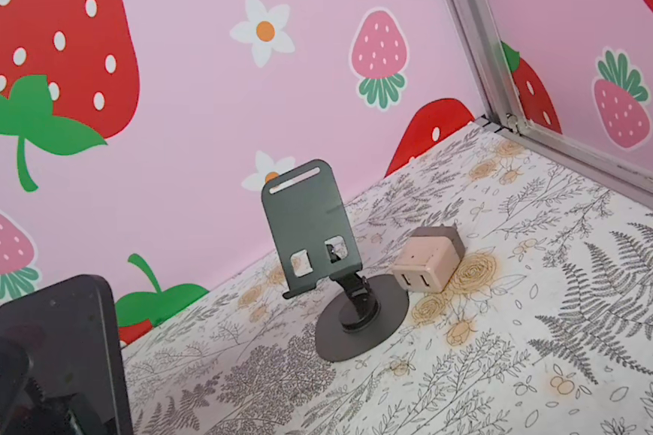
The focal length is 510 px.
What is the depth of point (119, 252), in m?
0.560
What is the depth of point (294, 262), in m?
0.370
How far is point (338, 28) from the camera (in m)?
0.544
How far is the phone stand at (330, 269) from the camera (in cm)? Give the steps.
Actual size ≈ 13.7 cm
Opposite edges: (275, 178), (376, 346)
Size in pixels = sqrt((376 - 275)^2 + (346 - 178)^2) = 196 px
Depth = focal length * actual size / size in pixels = 510 * 13.7 / 196 = 35.6 cm
